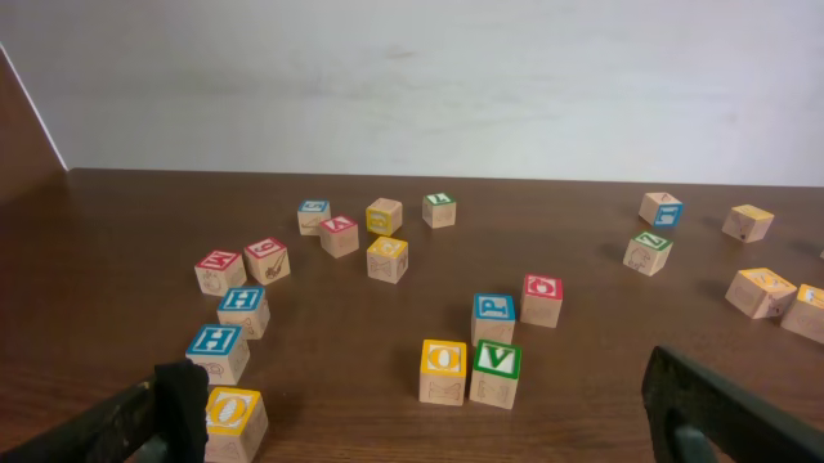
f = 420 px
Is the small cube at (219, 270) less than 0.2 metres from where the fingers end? no
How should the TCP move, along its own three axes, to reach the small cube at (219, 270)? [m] left: 0.167 / down: 0.117 / forward: 0.239
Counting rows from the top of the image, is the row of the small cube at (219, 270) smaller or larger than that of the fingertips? smaller
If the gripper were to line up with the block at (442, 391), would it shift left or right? right
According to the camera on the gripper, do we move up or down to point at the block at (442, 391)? down
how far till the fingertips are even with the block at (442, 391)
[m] 0.132
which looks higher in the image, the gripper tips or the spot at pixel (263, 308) the spot at pixel (263, 308)
